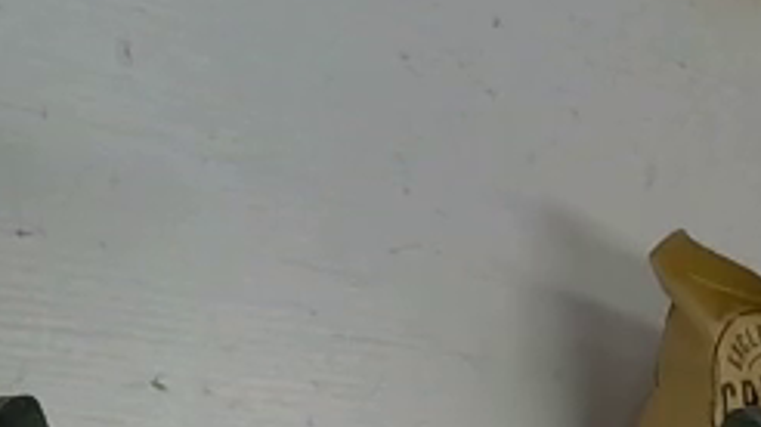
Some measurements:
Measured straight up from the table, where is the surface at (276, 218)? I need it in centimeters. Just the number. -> 0.0
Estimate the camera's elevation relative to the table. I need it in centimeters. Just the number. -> 28.2
